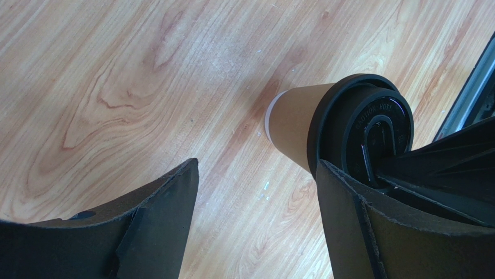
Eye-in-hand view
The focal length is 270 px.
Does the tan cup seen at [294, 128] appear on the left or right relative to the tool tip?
Right.
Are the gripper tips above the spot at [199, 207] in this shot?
Yes.
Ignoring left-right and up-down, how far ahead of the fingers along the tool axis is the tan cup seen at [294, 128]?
Close to 0.045 metres.
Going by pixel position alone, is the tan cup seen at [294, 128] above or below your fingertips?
In the frame, the tan cup seen at [294, 128] is above the fingertips.
